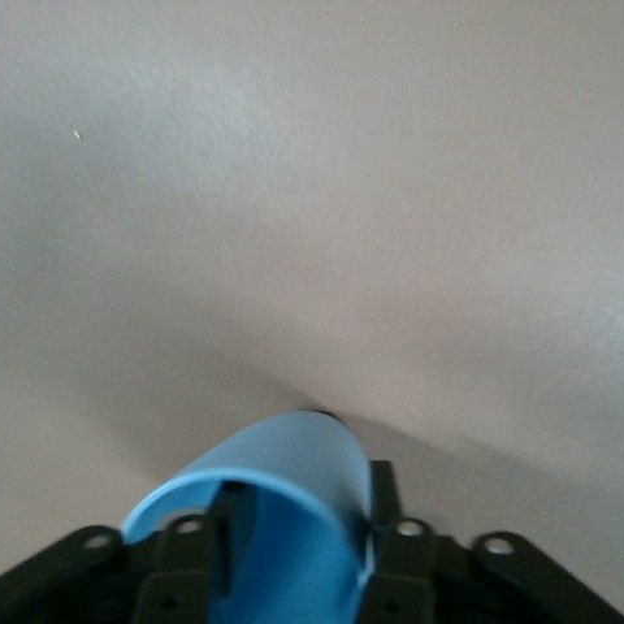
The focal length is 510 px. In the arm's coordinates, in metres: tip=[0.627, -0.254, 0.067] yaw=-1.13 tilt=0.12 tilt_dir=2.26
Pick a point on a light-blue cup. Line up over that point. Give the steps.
Light-blue cup: at (287, 481)
Spot straight below the gripper: (336, 440)
Error right in the picture ≈ -0.002 m
Error up in the picture ≈ 0.020 m, after correcting for the viewing angle (in raw pixels, the point is below the landing spot)
Picture right, in the arm's axes = (cos(yaw), sin(yaw)) = (cos(-1.13), sin(-1.13)) = (0.427, -0.904)
Picture up, in the arm's axes = (-sin(yaw), cos(yaw)) = (0.904, 0.427)
Move = error right × picture right + error up × picture up = -0.002 × (0.427, -0.904) + 0.020 × (0.904, 0.427) = (0.017, 0.010) m
Target = tip + move = (0.627, -0.254) + (0.017, 0.010) = (0.644, -0.244) m
Distance to move = √(0.017² + 0.010²) = 0.01972 m
Lined up before the move (within 0.02 m)? 0.01972 < 0.02, so yes
